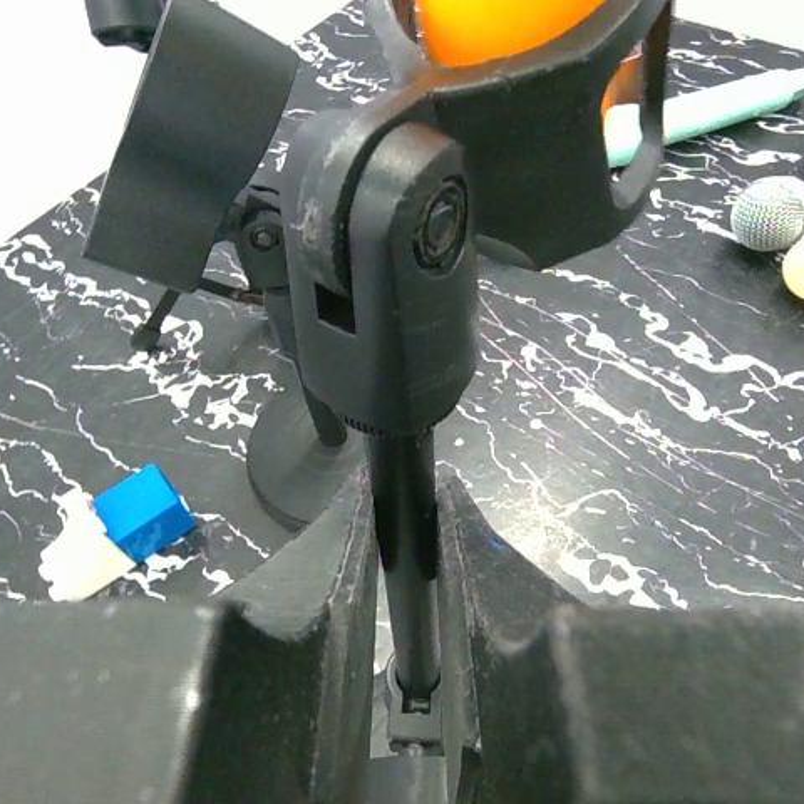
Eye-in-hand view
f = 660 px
Q: If I poke the right side of the small blue block at <144, 515>, as seen in the image, does it move closer to the teal microphone?
A. yes
B. no
A: B
Q: If the camera's near clipping plane were pushed steadily outward, which of the teal microphone or the small blue block at <144, 515> would get clipped first?
A. the small blue block
B. the teal microphone
A: A
Q: Of the teal microphone or the small blue block at <144, 515>, which one would someone be wrong to call the one on the left in this photo?
A. the small blue block
B. the teal microphone
A: B
Q: If you ran a tape measure from the lens to each object, which of the teal microphone or the small blue block at <144, 515> would give the smaller reading?
A. the teal microphone
B. the small blue block
A: B
Q: Scanning upward from the bottom edge of the image, which of the teal microphone or the small blue block at <144, 515> do you hit last?
A. the teal microphone
B. the small blue block
A: A
